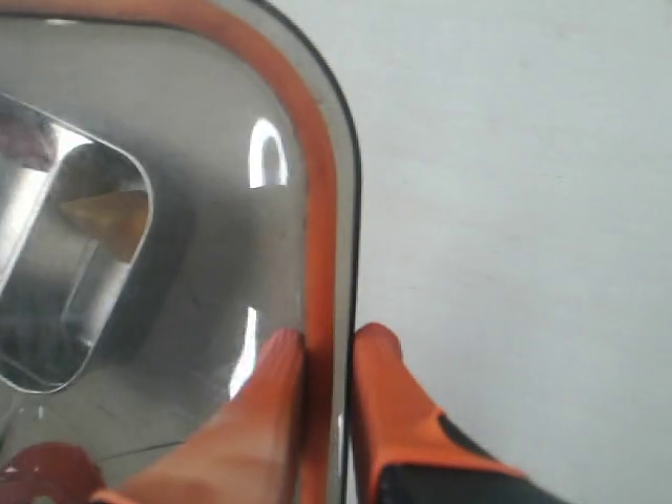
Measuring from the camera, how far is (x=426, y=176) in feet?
0.994

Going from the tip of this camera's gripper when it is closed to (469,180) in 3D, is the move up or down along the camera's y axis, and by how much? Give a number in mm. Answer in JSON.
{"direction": "up", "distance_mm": 61}

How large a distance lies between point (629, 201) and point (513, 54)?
10.3 cm

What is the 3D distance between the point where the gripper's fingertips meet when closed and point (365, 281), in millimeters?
186

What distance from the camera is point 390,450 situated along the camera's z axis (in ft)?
0.234

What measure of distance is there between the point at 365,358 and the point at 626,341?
8.60 inches

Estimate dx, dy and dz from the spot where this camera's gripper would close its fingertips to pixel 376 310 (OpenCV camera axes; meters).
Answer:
(0.025, 0.015, 0.181)

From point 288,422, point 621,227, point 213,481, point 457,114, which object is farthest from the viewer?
point 457,114

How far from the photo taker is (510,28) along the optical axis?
30.0cm

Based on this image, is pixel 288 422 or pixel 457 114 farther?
pixel 457 114

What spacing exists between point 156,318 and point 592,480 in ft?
0.881

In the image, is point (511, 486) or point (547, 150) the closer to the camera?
point (511, 486)

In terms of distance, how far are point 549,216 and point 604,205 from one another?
2.7cm

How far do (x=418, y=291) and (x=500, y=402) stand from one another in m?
0.072

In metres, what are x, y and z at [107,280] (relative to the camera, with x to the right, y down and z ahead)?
(-0.154, 0.034, 0.353)

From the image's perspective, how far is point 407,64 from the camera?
315 millimetres

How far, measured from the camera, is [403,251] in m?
0.301

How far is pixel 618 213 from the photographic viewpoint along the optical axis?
0.272 meters

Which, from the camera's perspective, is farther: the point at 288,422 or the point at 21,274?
the point at 21,274

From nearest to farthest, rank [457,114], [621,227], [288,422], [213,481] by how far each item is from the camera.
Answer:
1. [213,481]
2. [288,422]
3. [621,227]
4. [457,114]

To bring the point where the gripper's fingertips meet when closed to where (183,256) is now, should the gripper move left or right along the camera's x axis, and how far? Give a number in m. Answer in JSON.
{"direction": "left", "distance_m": 0.100}

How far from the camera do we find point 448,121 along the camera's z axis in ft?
0.996

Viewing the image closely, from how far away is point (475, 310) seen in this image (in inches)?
11.26

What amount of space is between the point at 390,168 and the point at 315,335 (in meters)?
0.212

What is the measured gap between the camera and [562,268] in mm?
276

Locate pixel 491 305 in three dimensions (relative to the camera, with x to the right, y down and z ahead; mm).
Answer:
(86, 41, 284)

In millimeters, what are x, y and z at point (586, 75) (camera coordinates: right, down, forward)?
(138, -85, 285)
